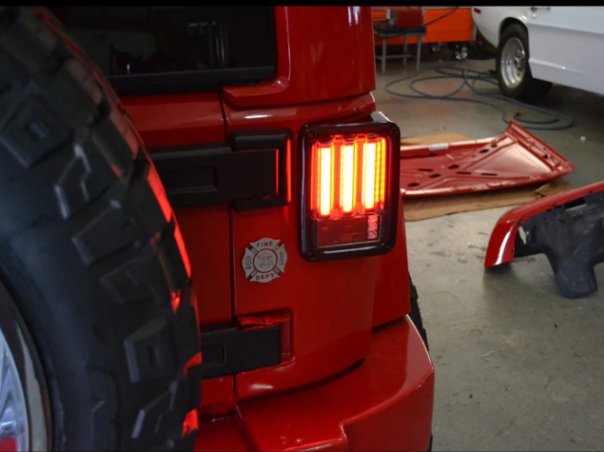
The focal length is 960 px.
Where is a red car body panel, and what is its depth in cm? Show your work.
Location: (480, 164)
Edge pixels: (400, 173), (572, 164)
Apparent size = sqrt((572 - 400)^2 + (173 - 164)^2) = 172 px
True size ≈ 87.0 cm
Depth = focal length * true size / apparent size = 960 * 87.0 / 172 = 485.6 cm
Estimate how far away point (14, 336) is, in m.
1.967
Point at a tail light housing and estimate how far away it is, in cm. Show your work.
Location: (349, 188)
Edge pixels: (340, 257), (359, 118)
Apparent size = sqrt((359 - 340)^2 + (257 - 118)^2) = 140 px
True size ≈ 32.9 cm
Depth = focal length * true size / apparent size = 960 * 32.9 / 140 = 225.6 cm
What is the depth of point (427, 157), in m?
5.008
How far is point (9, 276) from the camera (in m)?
1.947
